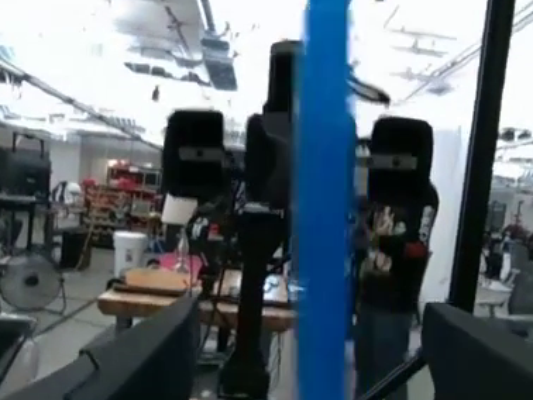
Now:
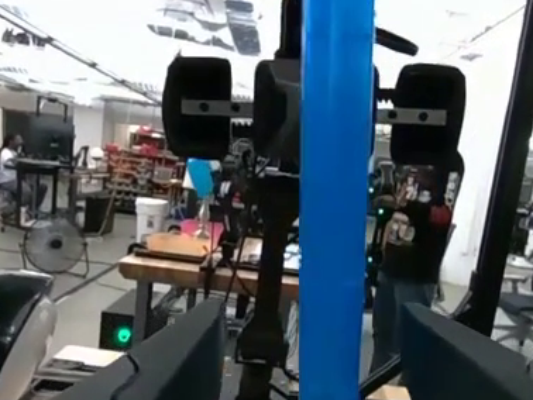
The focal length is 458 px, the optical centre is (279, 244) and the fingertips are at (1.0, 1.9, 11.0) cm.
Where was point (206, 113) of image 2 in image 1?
[201, 159]
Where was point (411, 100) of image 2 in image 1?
[385, 148]
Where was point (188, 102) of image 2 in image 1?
[185, 149]
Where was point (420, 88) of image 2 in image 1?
[393, 138]
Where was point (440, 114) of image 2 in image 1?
[411, 160]
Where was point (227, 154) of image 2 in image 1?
[218, 194]
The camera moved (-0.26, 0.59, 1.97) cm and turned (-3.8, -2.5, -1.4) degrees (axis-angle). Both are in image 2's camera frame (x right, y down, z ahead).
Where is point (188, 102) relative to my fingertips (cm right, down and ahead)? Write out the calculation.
Same point in image 1: (185, 149)
Lens distortion: too large to triangulate
Depth by eye ≈ 29.5 cm
Right of the camera = (x - centre x) · depth / focal length = (188 - 279) · 29.5 / 458 = -5.9 cm
Down from the camera = (y - centre y) · depth / focal length = (102 - 244) · 29.5 / 458 = -9.1 cm
Offset = (right, down, depth) - fingertips = (-5.9, -9.1, 29.5) - (1.0, 1.9, 11.0) = (-6.9, -11.0, 18.5) cm
Between the fingers? no
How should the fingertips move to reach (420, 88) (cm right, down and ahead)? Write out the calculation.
Same point in image 1: (393, 138)
Lens distortion: small, but there's too little parallax to triangulate reliably
Depth by eye ≈ 29.1 cm
Right of the camera ≈ 9.1 cm
Down from the camera ≈ -10.0 cm
Offset = (right, down, depth) - fingertips = (9.1, -10.0, 29.1) - (1.0, 1.9, 11.0) = (8.1, -11.9, 18.1) cm
Between the fingers? no
